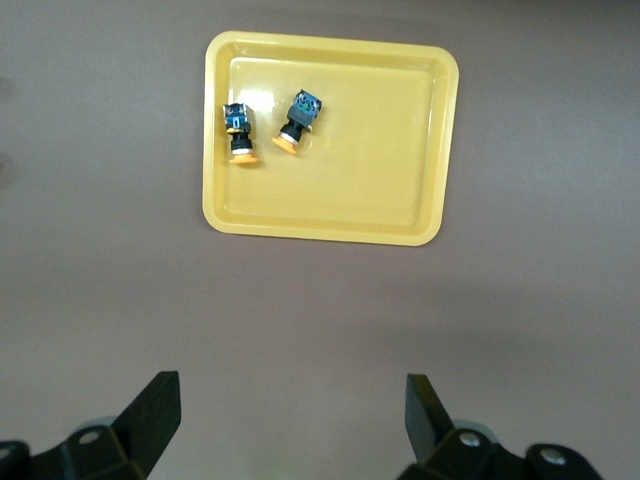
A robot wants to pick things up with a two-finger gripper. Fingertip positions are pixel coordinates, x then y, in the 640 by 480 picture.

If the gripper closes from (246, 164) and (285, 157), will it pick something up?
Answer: No

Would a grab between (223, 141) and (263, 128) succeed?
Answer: Yes

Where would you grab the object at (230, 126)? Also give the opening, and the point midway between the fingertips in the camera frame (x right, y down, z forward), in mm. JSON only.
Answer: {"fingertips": [[223, 137], [259, 132]], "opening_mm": 51, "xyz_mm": [-112, -149, 538]}

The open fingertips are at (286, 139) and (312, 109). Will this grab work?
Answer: No

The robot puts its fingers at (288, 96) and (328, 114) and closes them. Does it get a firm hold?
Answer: Yes

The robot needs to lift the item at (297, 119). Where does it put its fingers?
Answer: [[280, 113], [317, 135]]

